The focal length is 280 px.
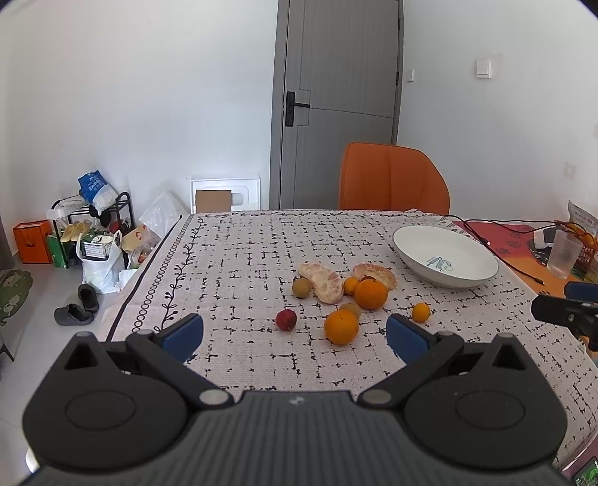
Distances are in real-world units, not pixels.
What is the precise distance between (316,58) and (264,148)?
70.8 cm

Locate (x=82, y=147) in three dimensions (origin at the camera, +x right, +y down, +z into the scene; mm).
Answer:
(-1543, -735, 1459)

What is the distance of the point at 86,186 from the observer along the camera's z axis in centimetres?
141.0

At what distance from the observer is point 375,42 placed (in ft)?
4.815

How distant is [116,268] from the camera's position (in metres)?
1.461

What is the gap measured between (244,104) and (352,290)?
1.609 meters

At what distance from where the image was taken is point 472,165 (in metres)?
1.110

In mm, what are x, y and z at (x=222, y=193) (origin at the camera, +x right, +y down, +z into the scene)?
(-489, -365, 1771)

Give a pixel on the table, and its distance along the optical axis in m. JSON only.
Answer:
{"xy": [262, 374], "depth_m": 0.251}

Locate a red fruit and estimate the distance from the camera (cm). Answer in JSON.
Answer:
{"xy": [286, 320], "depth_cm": 30.5}

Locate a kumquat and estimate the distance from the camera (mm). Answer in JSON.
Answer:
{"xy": [421, 311], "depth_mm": 322}

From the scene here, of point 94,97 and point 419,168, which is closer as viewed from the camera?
point 419,168

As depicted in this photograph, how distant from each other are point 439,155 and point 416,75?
1.956 ft

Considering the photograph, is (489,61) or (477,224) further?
(489,61)

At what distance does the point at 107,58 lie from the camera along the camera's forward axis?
1218 millimetres

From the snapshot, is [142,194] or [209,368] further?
[142,194]

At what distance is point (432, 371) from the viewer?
6.7cm

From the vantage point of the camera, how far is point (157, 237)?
1650mm

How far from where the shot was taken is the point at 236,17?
50.65 inches

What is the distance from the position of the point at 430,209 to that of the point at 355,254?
0.662 meters
